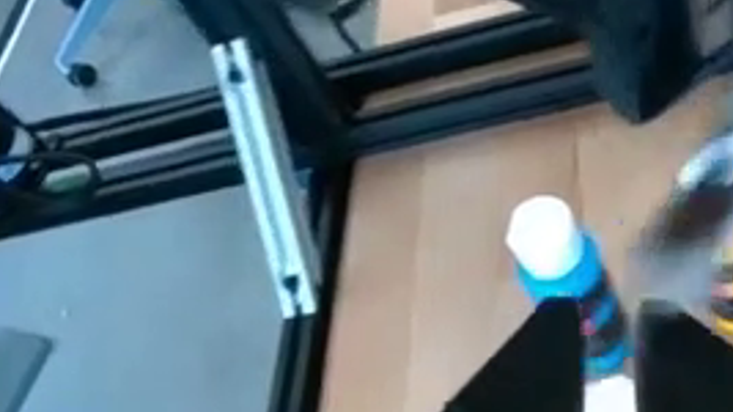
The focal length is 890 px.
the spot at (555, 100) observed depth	19.9 inches
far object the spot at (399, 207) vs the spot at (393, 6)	The spot at (393, 6)
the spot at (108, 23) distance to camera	101.1 inches
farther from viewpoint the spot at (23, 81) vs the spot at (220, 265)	The spot at (23, 81)
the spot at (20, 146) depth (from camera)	25.5 inches
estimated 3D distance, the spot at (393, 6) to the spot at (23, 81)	85.2 inches
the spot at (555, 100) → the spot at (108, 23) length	88.6 inches
